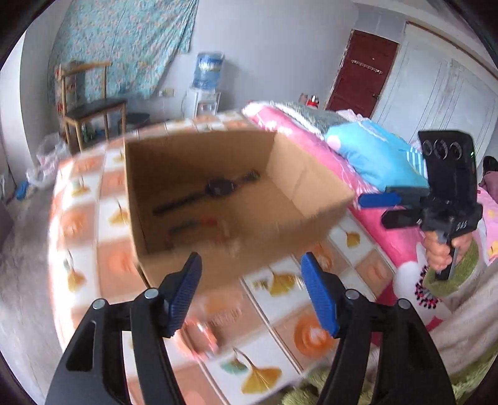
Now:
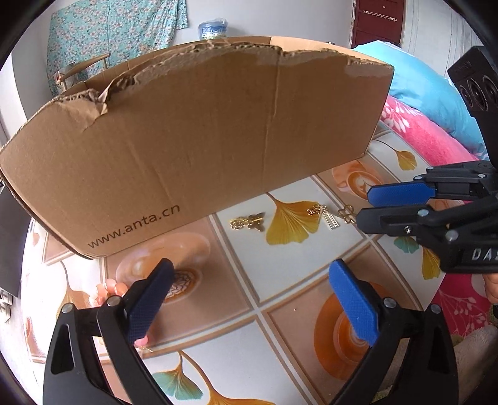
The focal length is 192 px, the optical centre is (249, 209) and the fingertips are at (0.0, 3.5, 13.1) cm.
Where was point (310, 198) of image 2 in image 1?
[290, 270]
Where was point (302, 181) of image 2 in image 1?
[286, 257]
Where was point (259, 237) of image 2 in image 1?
[266, 292]
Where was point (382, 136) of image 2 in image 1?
[339, 220]
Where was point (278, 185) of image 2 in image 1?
[273, 260]
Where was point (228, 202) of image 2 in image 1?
[248, 270]
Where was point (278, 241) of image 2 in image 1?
[275, 294]
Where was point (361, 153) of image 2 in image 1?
[323, 237]
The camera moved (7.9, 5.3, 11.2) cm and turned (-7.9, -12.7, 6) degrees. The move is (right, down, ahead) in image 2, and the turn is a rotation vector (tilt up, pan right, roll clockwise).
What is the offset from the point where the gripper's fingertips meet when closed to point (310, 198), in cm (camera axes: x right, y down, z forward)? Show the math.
Match in image 1: (290, 270)
Lens distortion: too large to triangulate
Estimated depth ~ 14.6 cm
Right of the camera ~ 4.9 cm
Down from the camera ~ -0.9 cm
From the fingertips = (right, down, depth) - fingertips = (4.9, -0.9, 14.6) - (0.0, 3.5, 13.1) = (4.9, -4.4, 1.5) cm
Would the fingertips close on that exact spot? no
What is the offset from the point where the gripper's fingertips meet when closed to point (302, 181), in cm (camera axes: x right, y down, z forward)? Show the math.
Match in image 1: (286, 257)
Lens distortion: too large to triangulate
Estimated depth ~ 15.7 cm
Right of the camera ~ 4.5 cm
Down from the camera ~ -2.4 cm
From the fingertips = (right, down, depth) - fingertips = (4.5, -2.4, 15.7) - (0.0, 3.5, 13.1) = (4.5, -5.9, 2.6) cm
Would the fingertips close on that exact spot? no
